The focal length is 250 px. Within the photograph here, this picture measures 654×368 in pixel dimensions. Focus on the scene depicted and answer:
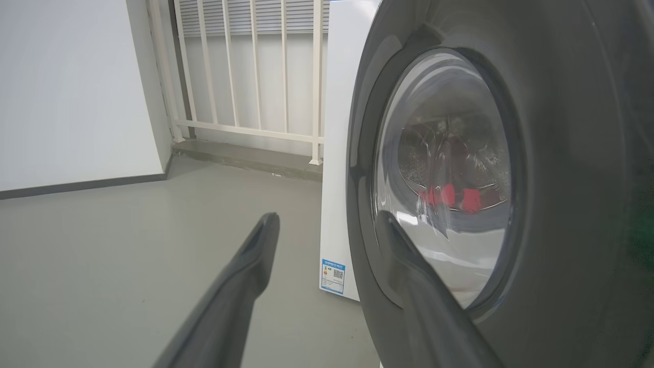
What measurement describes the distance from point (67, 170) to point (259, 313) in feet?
3.77

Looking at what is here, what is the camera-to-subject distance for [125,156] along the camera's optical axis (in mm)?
1134

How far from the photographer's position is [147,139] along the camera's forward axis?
1139mm

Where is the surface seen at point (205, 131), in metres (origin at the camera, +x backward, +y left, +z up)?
(-1.552, 0.756, 0.406)

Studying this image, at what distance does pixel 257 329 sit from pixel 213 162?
1.08m

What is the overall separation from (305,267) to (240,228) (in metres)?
0.31

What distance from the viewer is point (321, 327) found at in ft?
2.05

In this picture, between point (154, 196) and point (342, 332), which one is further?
point (154, 196)

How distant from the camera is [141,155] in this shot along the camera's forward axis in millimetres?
1156

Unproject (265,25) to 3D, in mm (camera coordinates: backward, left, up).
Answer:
(-1172, 290, 812)

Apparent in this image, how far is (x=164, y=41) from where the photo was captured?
1.30 m

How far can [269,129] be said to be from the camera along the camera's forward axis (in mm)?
1407

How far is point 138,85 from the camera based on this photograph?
1.03m

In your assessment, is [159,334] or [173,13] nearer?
[159,334]

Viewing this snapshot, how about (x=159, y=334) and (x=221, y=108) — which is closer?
(x=159, y=334)

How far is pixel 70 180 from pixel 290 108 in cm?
107.2

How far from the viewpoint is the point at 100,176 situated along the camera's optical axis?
1125mm

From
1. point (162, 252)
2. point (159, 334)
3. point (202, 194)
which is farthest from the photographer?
point (202, 194)

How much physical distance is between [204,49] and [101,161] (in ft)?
2.44

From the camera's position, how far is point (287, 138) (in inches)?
53.70

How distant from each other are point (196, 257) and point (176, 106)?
1.09 metres

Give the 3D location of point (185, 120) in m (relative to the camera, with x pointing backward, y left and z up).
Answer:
(-1.468, 0.833, 0.450)

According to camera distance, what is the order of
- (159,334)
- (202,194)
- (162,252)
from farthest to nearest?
(202,194), (162,252), (159,334)
